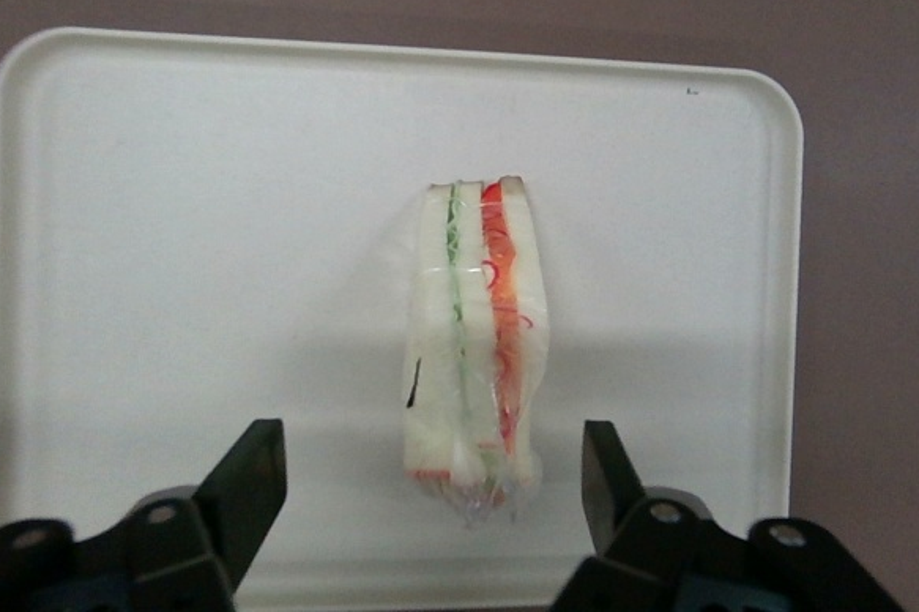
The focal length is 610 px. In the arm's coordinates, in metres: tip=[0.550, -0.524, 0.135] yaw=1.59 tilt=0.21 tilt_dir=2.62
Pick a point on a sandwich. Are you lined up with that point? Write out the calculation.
Sandwich: pixel (472, 346)
Spot straight below the gripper: (431, 383)
Offset right in the image ≈ 0.015 m
Offset up in the image ≈ 0.015 m
Image right, in the arm's axes = (cos(yaw), sin(yaw)) = (cos(1.59), sin(1.59)) = (-0.019, 1.000)
Image up, in the arm's axes = (-sin(yaw), cos(yaw)) = (-1.000, -0.019)
Move = offset right · image right + offset up · image up = 0.015 · (-0.019, 1.000) + 0.015 · (-1.000, -0.019) = (-0.015, 0.015) m
Goal = tip + move = (0.550, -0.524) + (-0.015, 0.015) = (0.535, -0.509) m
Distance to move = √((-0.015)² + 0.015²) = 0.021 m
Lined up (within 0.02 m)? 0.021 ≥ 0.02, so no
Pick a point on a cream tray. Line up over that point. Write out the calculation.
Cream tray: pixel (166, 251)
Spot straight below the gripper: (431, 383)
Offset right in the image ≈ -0.120 m
Offset up in the image ≈ 0.051 m
Image right, in the arm's axes = (cos(yaw), sin(yaw)) = (cos(1.59), sin(1.59)) = (-0.019, 1.000)
Image up, in the arm's axes = (-sin(yaw), cos(yaw)) = (-1.000, -0.019)
Move = offset right · image right + offset up · image up = -0.120 · (-0.019, 1.000) + 0.051 · (-1.000, -0.019) = (-0.049, -0.121) m
Goal = tip + move = (0.550, -0.524) + (-0.049, -0.121) = (0.501, -0.645) m
Distance to move = √((-0.049)² + (-0.121)²) = 0.131 m
Already lined up (within 0.02 m)? 0.131 ≥ 0.02, so no
